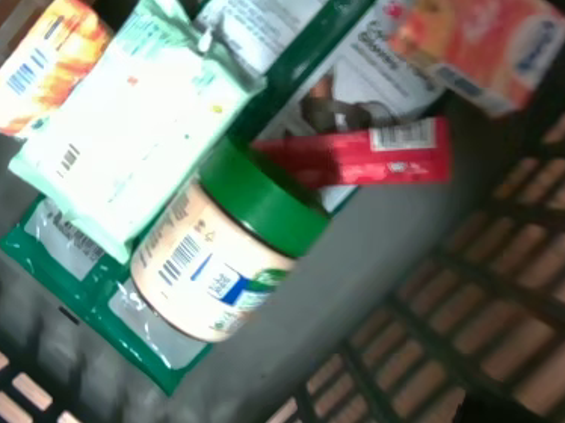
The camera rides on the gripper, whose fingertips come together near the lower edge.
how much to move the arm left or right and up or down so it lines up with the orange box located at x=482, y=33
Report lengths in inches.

Right: 5.2 inches and up: 2.3 inches

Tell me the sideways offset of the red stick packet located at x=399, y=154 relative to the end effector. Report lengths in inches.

Right: 3.8 inches

